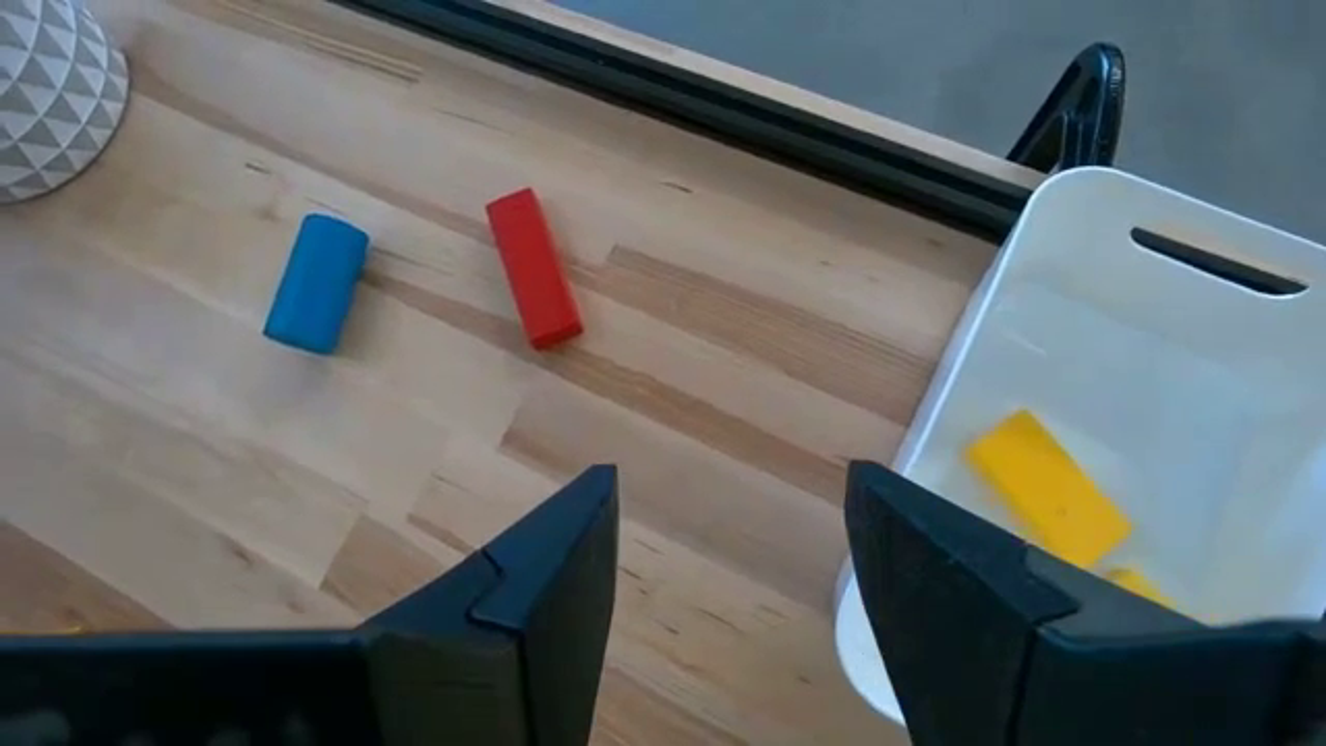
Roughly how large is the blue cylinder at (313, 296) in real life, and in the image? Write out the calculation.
True size ≈ 6.5 cm
Edges: (297, 347), (340, 219)
Size in pixels = √((340 − 297)² + (347 − 219)²) = 135 px
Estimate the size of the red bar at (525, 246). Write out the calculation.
True size ≈ 8.0 cm
Edges: (508, 193), (559, 344)
Size in pixels = √((559 − 508)² + (344 − 193)²) = 159 px
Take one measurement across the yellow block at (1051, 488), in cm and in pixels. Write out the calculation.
True size ≈ 3.5 cm
Edges: (1016, 520), (1079, 463)
Size in pixels = √((1079 − 1016)² + (520 − 463)²) = 85 px
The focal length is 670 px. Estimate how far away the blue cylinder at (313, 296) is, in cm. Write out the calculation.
Distance from the camera = focal length × true size / size in pixels = 670 × 6.5 / 135 = 32.3 cm
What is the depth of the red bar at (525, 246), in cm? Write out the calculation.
Distance from the camera = focal length × true size / size in pixels = 670 × 8.0 / 159 = 33.7 cm
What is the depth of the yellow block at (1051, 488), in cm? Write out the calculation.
Distance from the camera = focal length × true size / size in pixels = 670 × 3.5 / 85 = 27.6 cm
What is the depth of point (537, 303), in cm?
31.4
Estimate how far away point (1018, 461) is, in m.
0.277
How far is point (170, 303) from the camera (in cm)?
35.1
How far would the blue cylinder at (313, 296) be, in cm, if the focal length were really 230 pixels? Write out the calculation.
Distance from the camera = focal length × true size / size in pixels = 230 × 6.5 / 135 = 11.1 cm
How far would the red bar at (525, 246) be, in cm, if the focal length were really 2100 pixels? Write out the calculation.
Distance from the camera = focal length × true size / size in pixels = 2100 × 8.0 / 159 = 105.7 cm
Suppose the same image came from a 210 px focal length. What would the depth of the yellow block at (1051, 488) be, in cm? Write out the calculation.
Distance from the camera = focal length × true size / size in pixels = 210 × 3.5 / 85 = 8.6 cm
